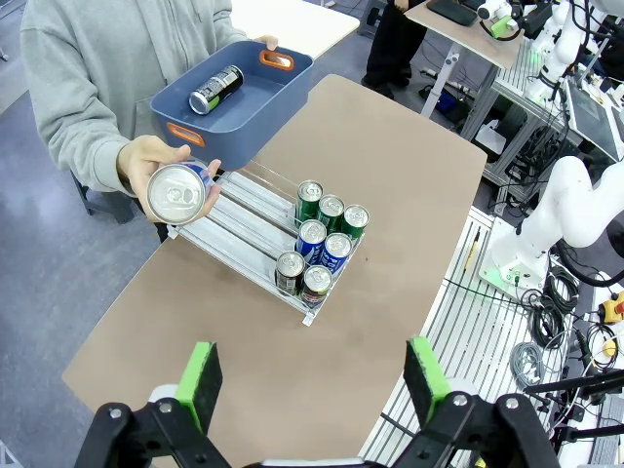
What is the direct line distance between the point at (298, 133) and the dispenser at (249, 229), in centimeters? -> 33.8 cm
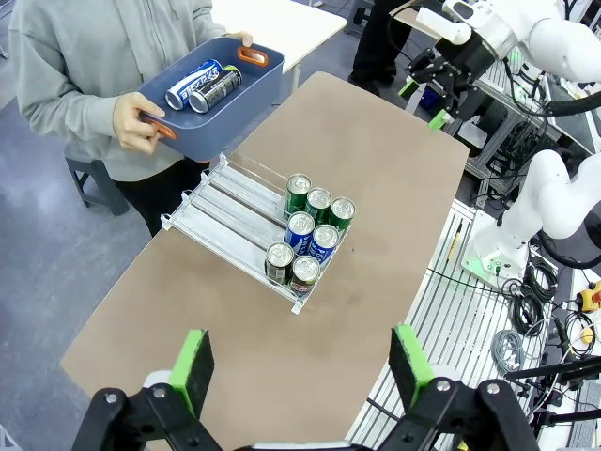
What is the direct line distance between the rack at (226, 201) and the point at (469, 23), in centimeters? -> 64.5 cm
